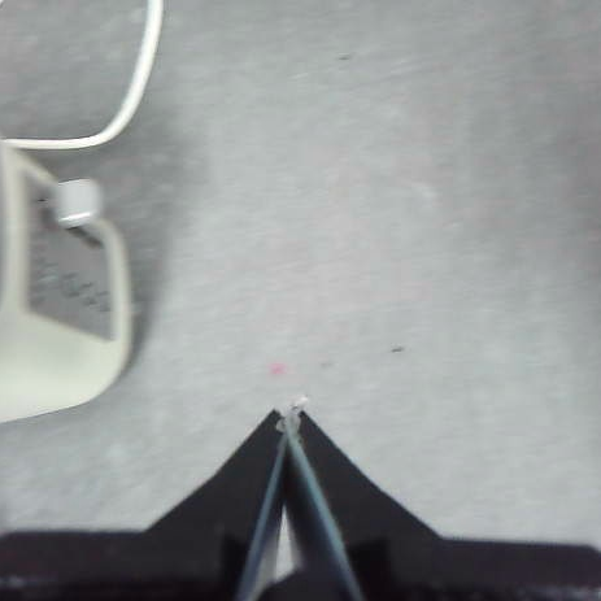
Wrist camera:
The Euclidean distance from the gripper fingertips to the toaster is 21 cm.
